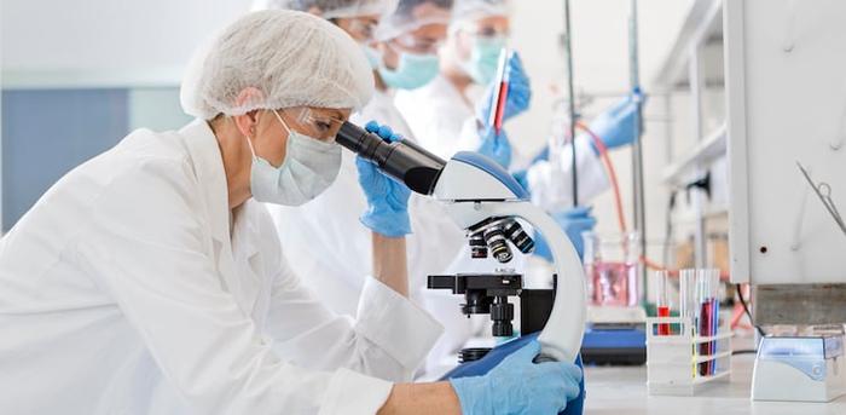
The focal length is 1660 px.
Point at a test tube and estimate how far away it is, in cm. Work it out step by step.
Position in the image: (703, 316)
Edges: (702, 269), (703, 375)
Size in pixels = √((703 − 702)² + (375 − 269)²) = 106 px
Actual size ≈ 14.7 cm
Distance = focal length × actual size / size in pixels = 1660 × 14.7 / 106 = 230.2 cm
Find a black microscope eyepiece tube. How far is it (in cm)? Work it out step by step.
Position in the image: (394, 157)
Edges: (339, 131), (436, 178)
Size in pixels = √((436 − 339)² + (178 − 131)²) = 108 px
Actual size ≈ 13.3 cm
Distance = focal length × actual size / size in pixels = 1660 × 13.3 / 108 = 204.4 cm
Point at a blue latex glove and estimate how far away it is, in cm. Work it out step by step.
Position in the image: (383, 192)
Edges: (371, 121), (390, 236)
Size in pixels = √((390 − 371)² + (236 − 121)²) = 117 px
Actual size ≈ 17.2 cm
Distance = focal length × actual size / size in pixels = 1660 × 17.2 / 117 = 244.0 cm
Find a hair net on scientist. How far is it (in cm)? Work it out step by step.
Position in the image: (277, 68)
Edges: (185, 75), (366, 61)
Size in pixels = √((366 − 185)² + (75 − 61)²) = 182 px
Actual size ≈ 23.8 cm
Distance = focal length × actual size / size in pixels = 1660 × 23.8 / 182 = 217.1 cm
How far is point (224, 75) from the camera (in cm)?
217.3
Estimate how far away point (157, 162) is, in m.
2.019
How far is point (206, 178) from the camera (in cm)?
214.1
